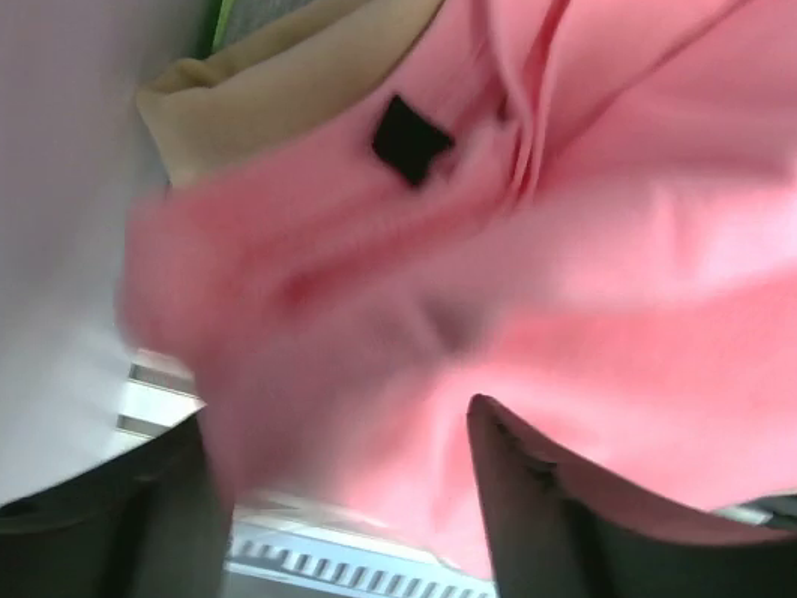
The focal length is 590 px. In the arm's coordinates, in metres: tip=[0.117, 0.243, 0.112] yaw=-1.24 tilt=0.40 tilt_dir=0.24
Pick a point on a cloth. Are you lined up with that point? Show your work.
Cloth: pixel (616, 262)
Spot straight below the gripper: (358, 379)
Offset right in the image ~ 0.069 m
Offset up in the image ~ 0.031 m
Image right, in the arm's axes = (cos(yaw), sin(yaw)) = (cos(-1.24), sin(-1.24)) = (0.325, -0.946)
Image up, in the arm's axes = (-sin(yaw), cos(yaw)) = (0.946, 0.325)
Move = offset right * image right + offset up * image up = 0.069 * (0.325, -0.946) + 0.031 * (0.946, 0.325) = (0.052, -0.055) m
Target = tip + move = (0.117, 0.243) + (0.052, -0.055) = (0.169, 0.188) m
Distance to move = sqrt(0.052**2 + (-0.055)**2) = 0.076 m
Lined up (within 0.02 m)? 0.076 >= 0.02, so no
